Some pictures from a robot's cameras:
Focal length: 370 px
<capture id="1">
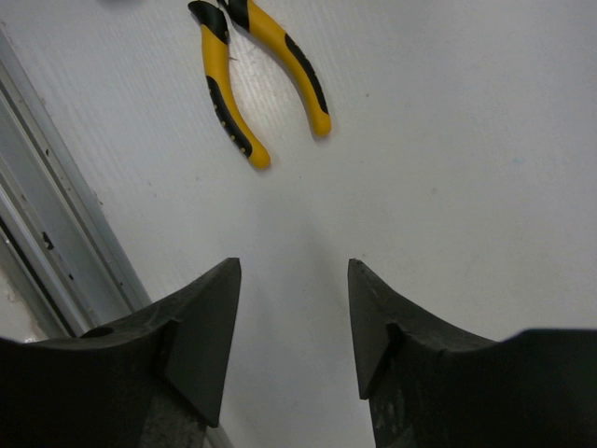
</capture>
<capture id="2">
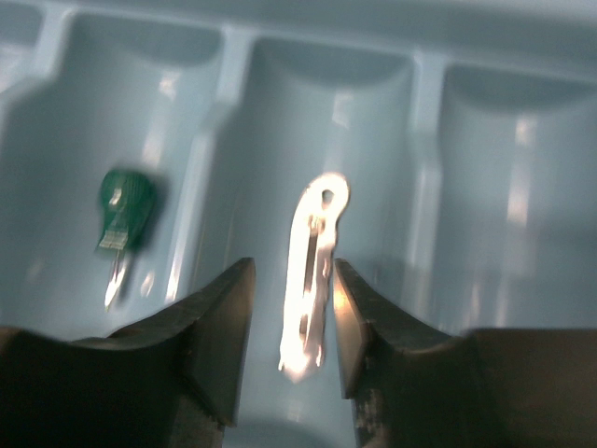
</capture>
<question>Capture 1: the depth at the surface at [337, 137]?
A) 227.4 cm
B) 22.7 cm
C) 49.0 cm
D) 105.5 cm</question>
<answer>B</answer>
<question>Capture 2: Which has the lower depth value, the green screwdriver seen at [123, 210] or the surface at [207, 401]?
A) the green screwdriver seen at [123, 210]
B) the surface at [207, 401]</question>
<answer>B</answer>
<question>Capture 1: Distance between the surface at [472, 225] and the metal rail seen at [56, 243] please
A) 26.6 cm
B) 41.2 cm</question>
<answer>A</answer>
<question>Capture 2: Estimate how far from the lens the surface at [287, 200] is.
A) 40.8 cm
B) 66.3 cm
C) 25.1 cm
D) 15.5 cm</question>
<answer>C</answer>
